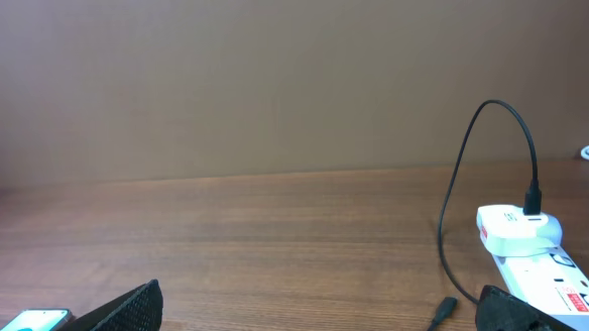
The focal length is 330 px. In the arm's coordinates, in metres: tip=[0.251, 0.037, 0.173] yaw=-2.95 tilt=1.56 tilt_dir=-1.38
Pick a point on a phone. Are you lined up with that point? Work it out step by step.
Phone: at (36, 322)
Where the gripper would land if lowered straight down: below the picture
Offset right in the picture: about -0.340 m
Offset up in the picture: about 0.184 m
Picture right, in the arm's axes = (cos(yaw), sin(yaw)) = (cos(-2.95), sin(-2.95)) = (-0.982, -0.190)
Picture up, in the arm's axes = (-sin(yaw), cos(yaw)) = (0.190, -0.982)
Move = offset right * picture right + offset up * picture up = -0.340 * (-0.982, -0.190) + 0.184 * (0.190, -0.982) = (0.369, -0.116) m
Goal = tip + move = (0.251, 0.037) + (0.369, -0.116) = (0.620, -0.079) m
Distance to move = sqrt(0.369^2 + (-0.116)^2) = 0.387 m
Lined up (within 0.02 m)? 0.387 >= 0.02, so no
